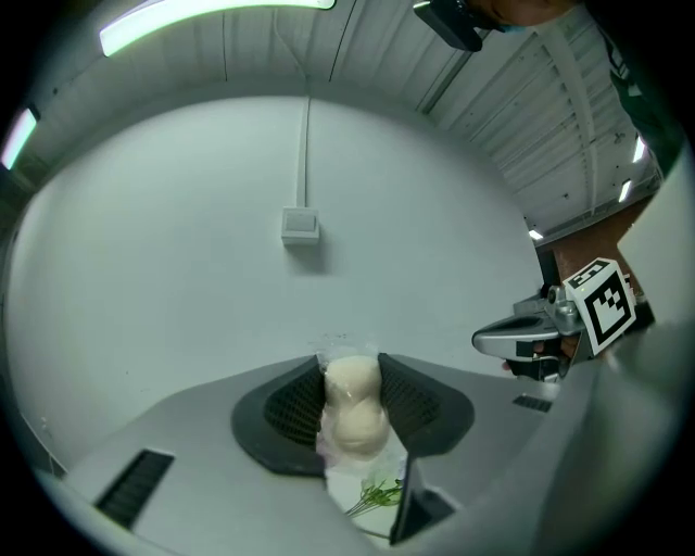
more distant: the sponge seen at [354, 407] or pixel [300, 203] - pixel [300, 203]
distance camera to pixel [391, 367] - 92 millimetres
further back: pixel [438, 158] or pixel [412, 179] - pixel [438, 158]
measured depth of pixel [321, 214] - 425 millimetres
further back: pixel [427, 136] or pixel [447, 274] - pixel [427, 136]
